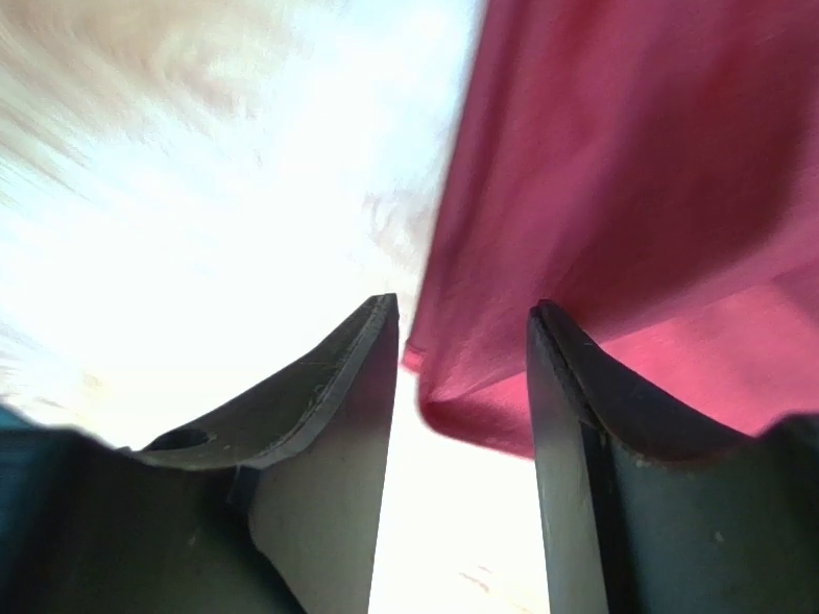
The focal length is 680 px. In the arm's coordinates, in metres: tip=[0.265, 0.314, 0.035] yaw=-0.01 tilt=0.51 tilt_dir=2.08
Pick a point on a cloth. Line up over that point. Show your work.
Cloth: pixel (796, 156)
Spot straight below the gripper: (482, 268)
Gap right in the picture ≈ 0.066 m
Gap up in the picture ≈ 0.036 m
Picture right, in the arm's axes = (cos(yaw), sin(yaw)) = (cos(-0.01), sin(-0.01)) = (1.000, -0.010)
Picture up, in the arm's axes = (-sin(yaw), cos(yaw)) = (0.010, 1.000)
Move = gap right × picture right + gap up × picture up = 0.066 × (1.000, -0.010) + 0.036 × (0.010, 1.000) = (0.066, 0.035) m
Target = tip + move = (0.265, 0.314) + (0.066, 0.035) = (0.331, 0.349) m
Length of the move = √(0.066² + 0.035²) = 0.075 m
Lined up to begin with (within 0.02 m)? 0.075 ≥ 0.02, so no
